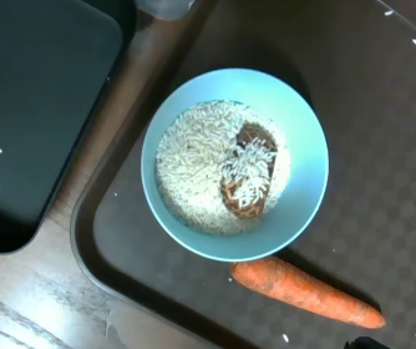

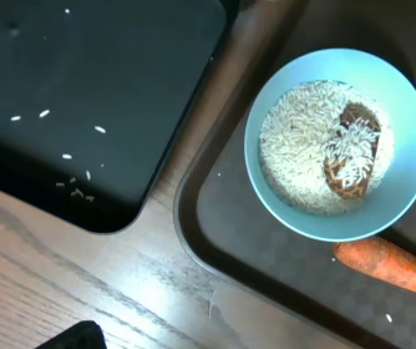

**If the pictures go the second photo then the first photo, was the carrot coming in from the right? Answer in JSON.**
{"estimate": "yes"}

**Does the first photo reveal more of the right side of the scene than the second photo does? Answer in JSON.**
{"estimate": "yes"}

